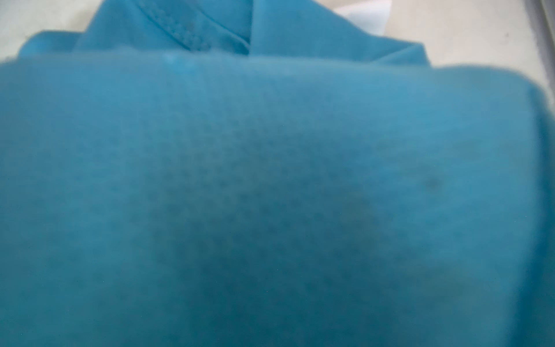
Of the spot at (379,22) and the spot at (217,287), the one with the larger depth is the spot at (379,22).
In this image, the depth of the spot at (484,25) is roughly 9.2 cm.
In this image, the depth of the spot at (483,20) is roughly 9.2 cm.
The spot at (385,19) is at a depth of 9.1 cm.
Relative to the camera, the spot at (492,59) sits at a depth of 9.3 cm.
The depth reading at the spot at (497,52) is 9.2 cm.
